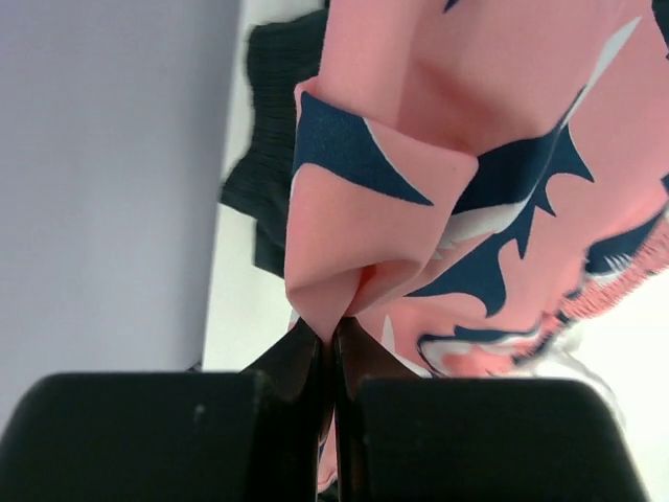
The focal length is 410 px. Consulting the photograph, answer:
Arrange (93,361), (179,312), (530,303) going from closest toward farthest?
(530,303)
(93,361)
(179,312)

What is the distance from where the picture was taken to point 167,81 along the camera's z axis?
1.181 ft

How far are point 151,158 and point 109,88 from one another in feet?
0.247

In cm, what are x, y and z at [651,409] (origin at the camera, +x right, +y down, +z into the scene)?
(23.8, 11.8, 30.6)

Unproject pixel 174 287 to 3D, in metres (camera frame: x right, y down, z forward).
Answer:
(-0.192, 0.040, 0.487)

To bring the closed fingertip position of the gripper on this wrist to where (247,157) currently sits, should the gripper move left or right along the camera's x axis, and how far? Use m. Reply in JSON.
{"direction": "left", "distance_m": 0.077}

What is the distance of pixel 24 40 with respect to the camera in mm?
254

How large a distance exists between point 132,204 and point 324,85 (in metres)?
0.348

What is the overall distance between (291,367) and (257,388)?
0.047 metres

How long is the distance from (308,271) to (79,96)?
0.962ft

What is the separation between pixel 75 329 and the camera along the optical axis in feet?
1.255

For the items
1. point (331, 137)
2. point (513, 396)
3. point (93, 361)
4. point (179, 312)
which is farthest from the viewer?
point (179, 312)

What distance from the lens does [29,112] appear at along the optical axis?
0.894 ft

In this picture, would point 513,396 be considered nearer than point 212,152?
Yes

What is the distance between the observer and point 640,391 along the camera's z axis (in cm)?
30.6

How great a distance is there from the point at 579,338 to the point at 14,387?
0.467 metres

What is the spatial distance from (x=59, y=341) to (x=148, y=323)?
110mm

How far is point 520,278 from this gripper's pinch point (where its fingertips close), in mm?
108

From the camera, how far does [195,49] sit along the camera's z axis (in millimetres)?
372

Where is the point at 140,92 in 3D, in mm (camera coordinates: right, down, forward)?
(-163, -135, 341)

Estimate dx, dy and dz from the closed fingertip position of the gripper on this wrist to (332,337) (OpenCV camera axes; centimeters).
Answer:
(0.3, 0.4, -4.1)

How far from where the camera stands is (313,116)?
0.090 metres

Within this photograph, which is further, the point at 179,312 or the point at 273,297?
the point at 179,312

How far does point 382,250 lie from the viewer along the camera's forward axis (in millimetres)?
103

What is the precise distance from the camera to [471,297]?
0.617 feet

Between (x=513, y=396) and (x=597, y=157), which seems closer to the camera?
(x=513, y=396)

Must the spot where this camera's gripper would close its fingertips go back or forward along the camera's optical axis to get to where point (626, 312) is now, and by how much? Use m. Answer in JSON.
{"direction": "forward", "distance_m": 0.142}
